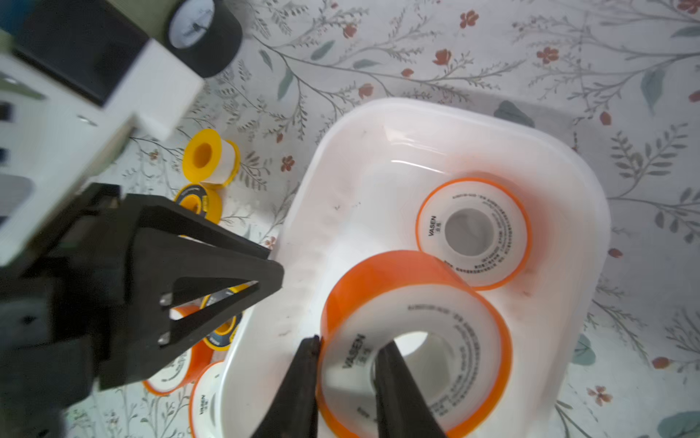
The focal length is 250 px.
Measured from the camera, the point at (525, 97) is 8 in away.
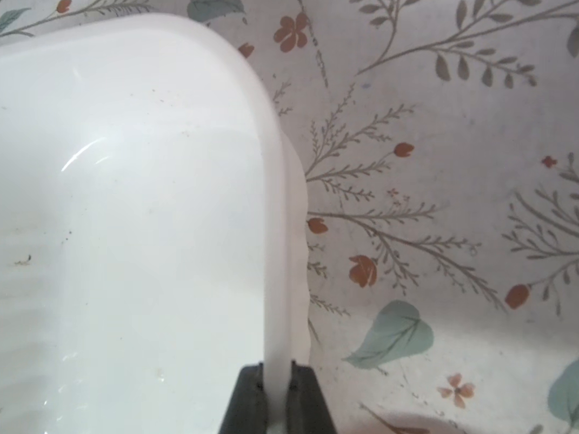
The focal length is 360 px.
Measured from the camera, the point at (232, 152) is 7 in away.
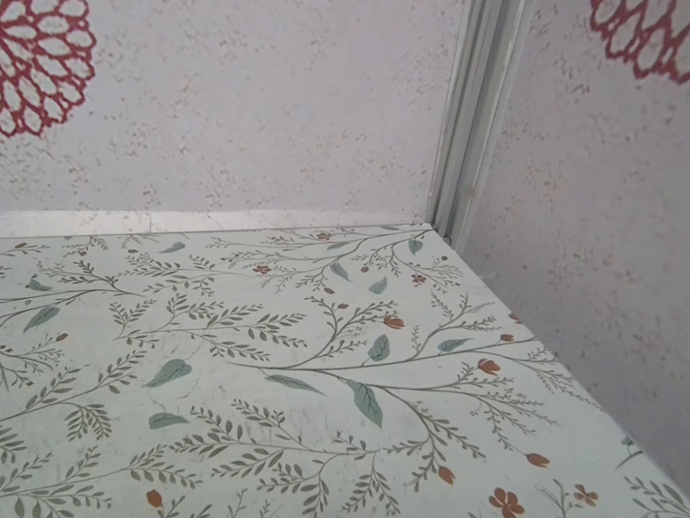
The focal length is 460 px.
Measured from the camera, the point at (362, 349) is 13 in away.
